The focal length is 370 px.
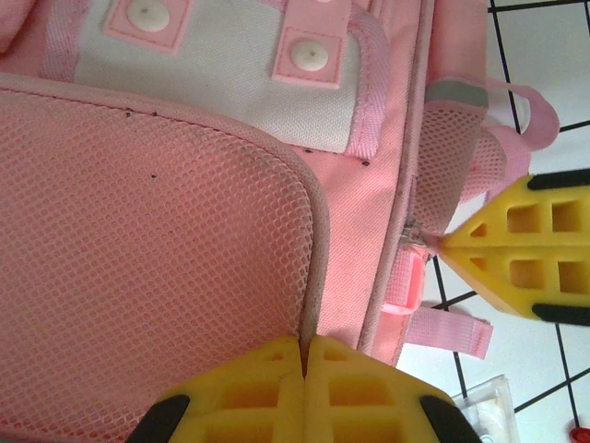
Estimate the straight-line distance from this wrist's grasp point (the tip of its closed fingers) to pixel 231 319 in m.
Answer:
0.020

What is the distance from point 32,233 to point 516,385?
0.326 metres

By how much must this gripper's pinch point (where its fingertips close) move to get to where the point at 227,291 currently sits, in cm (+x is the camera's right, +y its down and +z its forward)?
(-1.9, -1.7, 0.1)

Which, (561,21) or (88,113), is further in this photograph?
(561,21)

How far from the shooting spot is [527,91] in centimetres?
27.9

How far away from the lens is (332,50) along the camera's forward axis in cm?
13.8

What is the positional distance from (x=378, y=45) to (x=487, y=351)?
0.235m

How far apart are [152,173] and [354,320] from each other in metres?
0.086

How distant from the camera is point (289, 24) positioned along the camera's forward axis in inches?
5.44

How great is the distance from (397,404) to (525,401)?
11.55 inches

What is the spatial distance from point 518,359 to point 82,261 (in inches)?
12.14

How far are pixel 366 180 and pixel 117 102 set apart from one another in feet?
0.286

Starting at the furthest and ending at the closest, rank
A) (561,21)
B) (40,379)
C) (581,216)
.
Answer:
(561,21)
(581,216)
(40,379)

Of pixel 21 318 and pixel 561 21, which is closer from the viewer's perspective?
pixel 21 318

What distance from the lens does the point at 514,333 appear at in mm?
277

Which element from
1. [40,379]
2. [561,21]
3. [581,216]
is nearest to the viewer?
[40,379]

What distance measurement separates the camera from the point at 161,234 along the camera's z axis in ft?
0.308

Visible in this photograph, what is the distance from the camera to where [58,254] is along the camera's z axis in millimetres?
92

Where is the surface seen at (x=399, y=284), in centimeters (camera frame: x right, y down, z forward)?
(4.8, 2.7, 16.4)

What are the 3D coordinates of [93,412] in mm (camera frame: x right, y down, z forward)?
(-51, 48, 92)

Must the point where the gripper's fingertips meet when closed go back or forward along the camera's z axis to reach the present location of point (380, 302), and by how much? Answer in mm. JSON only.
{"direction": "forward", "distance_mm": 44}

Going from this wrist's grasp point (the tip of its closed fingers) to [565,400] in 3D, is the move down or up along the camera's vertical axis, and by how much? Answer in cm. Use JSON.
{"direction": "down", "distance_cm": 10.8}

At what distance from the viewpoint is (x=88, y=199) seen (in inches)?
3.68

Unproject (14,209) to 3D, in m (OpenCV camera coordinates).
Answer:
(-0.071, -0.003, 0.092)

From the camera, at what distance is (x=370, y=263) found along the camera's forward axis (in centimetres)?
13.7

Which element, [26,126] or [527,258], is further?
[527,258]

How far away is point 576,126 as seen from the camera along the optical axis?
29.6 cm
